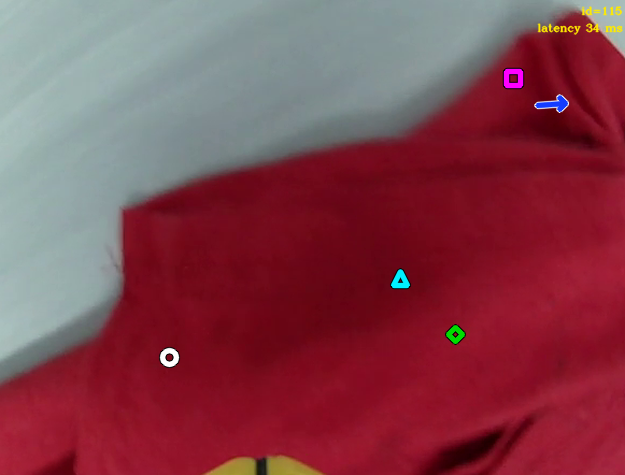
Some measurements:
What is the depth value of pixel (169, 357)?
Seen from the camera, pixel (169, 357) lies at a depth of 13.1 cm.
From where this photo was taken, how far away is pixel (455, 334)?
From the lens, pixel (455, 334) is about 12.8 cm away.
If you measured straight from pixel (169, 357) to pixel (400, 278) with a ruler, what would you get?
Pixel (400, 278) lies at a distance from pixel (169, 357) of about 7.3 cm.
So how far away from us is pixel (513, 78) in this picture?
The image puts pixel (513, 78) at a depth of 12.7 cm.
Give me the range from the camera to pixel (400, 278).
Pixel (400, 278) lies at roughly 12.8 cm from the camera.
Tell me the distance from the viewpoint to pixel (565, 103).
The estimated depth of pixel (565, 103) from the camera is 12.0 cm.
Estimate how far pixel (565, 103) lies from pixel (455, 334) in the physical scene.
The vector from pixel (455, 334) to pixel (565, 103) has a length of 8.1 cm.
